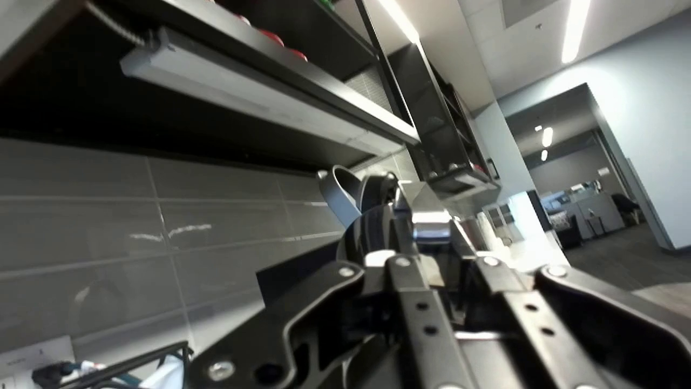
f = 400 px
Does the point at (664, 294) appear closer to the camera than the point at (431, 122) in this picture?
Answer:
no
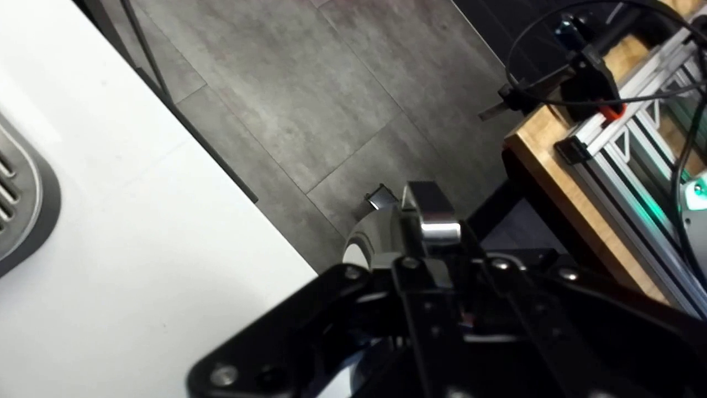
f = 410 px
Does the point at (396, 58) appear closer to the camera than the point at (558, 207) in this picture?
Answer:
no
